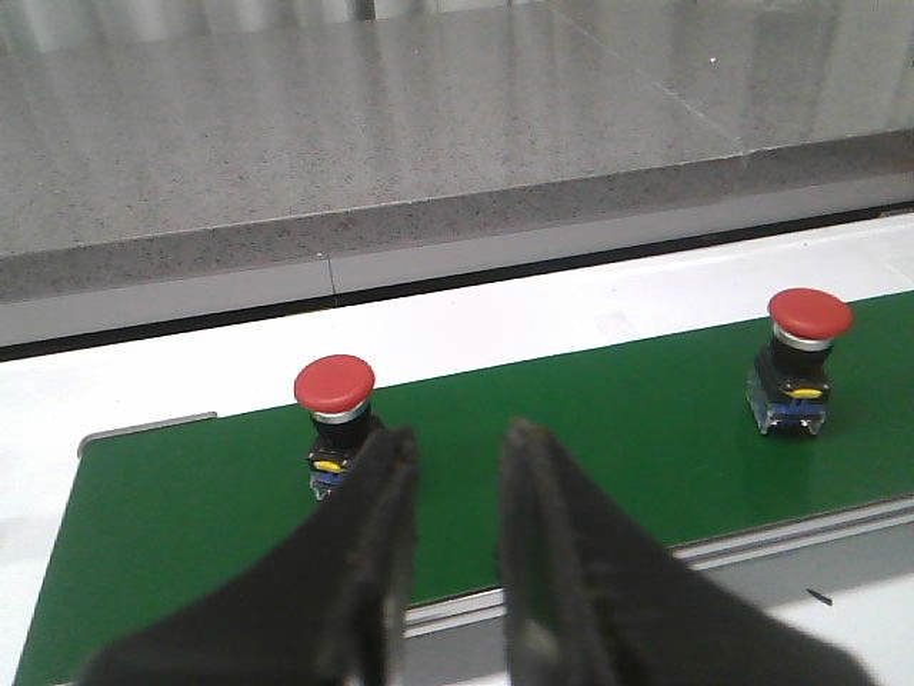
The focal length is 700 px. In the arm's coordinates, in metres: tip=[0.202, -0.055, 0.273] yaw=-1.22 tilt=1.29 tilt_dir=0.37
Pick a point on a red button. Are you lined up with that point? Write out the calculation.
Red button: at (334, 385)
Spot straight below the gripper: below the image
Error right in the image: about -0.055 m
Error up in the image: about 0.159 m
Image right, in the arm's axes = (cos(yaw), sin(yaw)) = (cos(-1.22), sin(-1.22)) = (0.344, -0.939)
Image up, in the arm's axes = (-sin(yaw), cos(yaw)) = (0.939, 0.344)
Move = error right * image right + error up * image up = -0.055 * (0.344, -0.939) + 0.159 * (0.939, 0.344) = (0.130, 0.106) m
New position = tip + move = (0.202, -0.055) + (0.130, 0.106) = (0.332, 0.051) m
Distance to move = sqrt(0.130^2 + 0.106^2) = 0.168 m
Lined up (within 0.02 m)? 0.168 >= 0.02, so no
